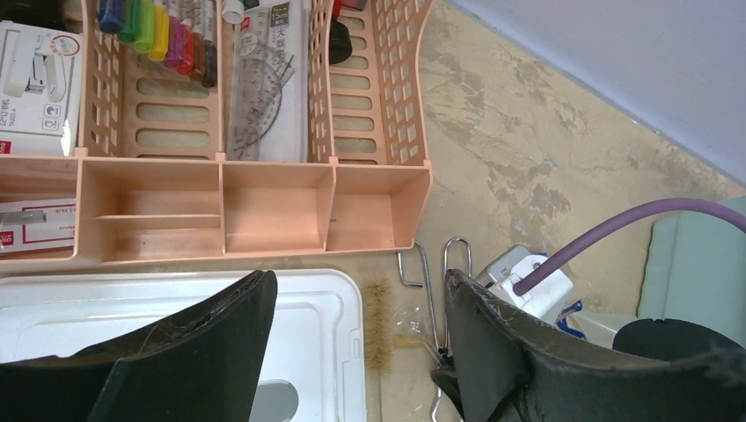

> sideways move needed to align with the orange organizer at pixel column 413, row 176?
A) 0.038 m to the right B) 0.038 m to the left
A
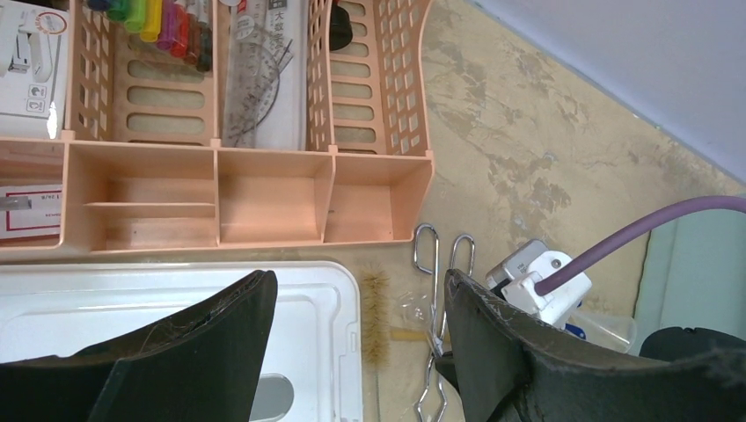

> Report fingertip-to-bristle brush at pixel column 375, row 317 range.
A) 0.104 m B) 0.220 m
B
